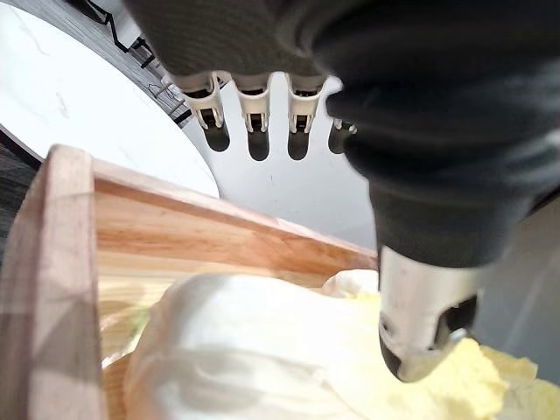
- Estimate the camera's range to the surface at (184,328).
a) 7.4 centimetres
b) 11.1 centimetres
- b)
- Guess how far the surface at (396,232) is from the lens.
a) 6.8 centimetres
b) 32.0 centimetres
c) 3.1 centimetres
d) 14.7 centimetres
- a)
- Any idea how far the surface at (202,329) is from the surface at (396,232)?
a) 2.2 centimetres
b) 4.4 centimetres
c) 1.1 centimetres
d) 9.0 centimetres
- d)
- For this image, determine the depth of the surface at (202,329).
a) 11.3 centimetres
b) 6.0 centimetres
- a)
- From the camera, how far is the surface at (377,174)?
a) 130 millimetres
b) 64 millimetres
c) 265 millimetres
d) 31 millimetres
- b)
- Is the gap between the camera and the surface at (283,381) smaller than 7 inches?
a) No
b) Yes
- b)
